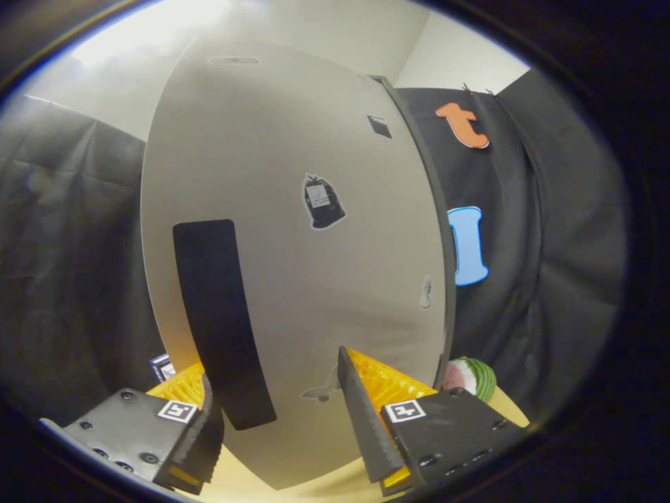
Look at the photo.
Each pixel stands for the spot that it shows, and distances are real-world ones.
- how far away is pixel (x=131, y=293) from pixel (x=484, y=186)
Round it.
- approximately 141 centimetres
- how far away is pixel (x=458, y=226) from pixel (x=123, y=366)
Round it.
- approximately 138 centimetres
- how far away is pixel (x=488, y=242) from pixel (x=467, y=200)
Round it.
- approximately 18 centimetres
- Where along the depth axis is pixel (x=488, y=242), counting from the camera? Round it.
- approximately 70 centimetres
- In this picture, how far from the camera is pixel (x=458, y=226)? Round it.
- approximately 72 centimetres
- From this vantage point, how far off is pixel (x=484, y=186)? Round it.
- approximately 68 centimetres
